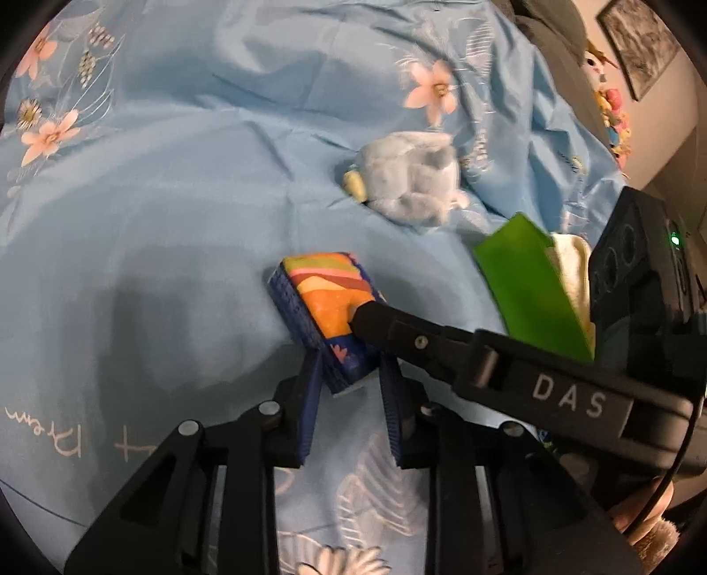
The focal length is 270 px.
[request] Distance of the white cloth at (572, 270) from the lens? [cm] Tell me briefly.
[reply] Measured from the camera, the white cloth at (572, 270) is 22.6cm away.
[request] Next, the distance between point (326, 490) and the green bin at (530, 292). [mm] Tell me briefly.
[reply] Straight-line distance, point (326, 490) to the green bin at (530, 292): 235mm.
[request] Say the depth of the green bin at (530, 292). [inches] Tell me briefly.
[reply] Along the camera's viewing axis, the green bin at (530, 292) is 8.6in out.
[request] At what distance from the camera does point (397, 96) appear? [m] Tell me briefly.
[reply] Looking through the camera, point (397, 96) is about 0.280m away.
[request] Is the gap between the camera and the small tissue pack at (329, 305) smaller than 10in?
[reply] Yes.
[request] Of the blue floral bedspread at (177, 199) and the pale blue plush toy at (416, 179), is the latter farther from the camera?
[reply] Yes.
